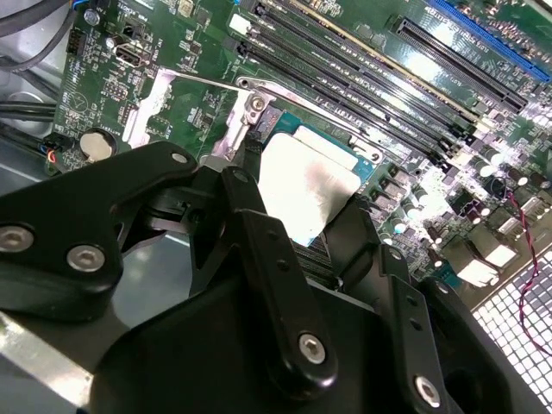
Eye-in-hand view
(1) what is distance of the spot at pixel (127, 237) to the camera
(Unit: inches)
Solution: The depth is 3.8 in.
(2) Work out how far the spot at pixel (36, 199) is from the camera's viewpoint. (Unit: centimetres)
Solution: 6.7 cm or so.
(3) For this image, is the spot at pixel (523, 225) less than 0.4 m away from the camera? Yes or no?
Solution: Yes.
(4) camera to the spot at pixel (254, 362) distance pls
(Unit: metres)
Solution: It's about 0.062 m away.
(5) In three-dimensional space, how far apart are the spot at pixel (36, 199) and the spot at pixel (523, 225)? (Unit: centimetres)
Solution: About 26.2 cm, straight-line.
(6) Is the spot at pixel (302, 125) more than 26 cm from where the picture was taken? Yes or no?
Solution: No.
